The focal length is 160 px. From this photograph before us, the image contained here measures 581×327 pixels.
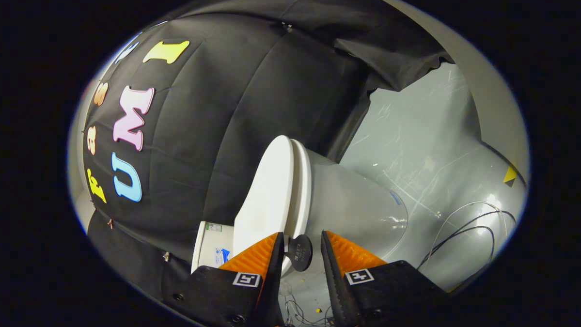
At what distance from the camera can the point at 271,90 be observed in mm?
626

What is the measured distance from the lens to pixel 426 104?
0.369 metres

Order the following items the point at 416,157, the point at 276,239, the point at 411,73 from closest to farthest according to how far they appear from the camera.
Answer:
the point at 276,239 < the point at 416,157 < the point at 411,73

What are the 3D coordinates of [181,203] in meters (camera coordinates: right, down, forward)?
(-0.609, 0.247, 0.707)

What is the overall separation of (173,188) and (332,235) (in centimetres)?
86.3

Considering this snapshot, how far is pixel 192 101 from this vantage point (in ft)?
1.820

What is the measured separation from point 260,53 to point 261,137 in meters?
0.465

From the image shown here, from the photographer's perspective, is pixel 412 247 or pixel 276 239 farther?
pixel 412 247

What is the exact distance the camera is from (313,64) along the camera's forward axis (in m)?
0.610

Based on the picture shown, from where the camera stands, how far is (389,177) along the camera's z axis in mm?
465

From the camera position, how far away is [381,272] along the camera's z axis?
0.056 meters

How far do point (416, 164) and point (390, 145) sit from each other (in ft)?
0.484

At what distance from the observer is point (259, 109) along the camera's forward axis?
64.9 centimetres

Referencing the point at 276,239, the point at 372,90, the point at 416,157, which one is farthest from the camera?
the point at 372,90

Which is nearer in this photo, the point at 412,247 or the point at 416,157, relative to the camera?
the point at 412,247

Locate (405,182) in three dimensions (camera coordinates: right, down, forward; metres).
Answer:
(0.357, 0.067, 0.399)

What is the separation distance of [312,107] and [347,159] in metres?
0.321

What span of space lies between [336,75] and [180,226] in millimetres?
1323

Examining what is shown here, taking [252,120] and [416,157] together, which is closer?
[416,157]

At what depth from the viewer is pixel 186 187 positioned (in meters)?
0.689

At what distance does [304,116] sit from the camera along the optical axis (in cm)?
70.8

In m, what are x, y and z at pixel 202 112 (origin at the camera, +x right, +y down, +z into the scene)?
(-0.388, -0.259, 0.589)

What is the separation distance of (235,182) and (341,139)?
1.909ft
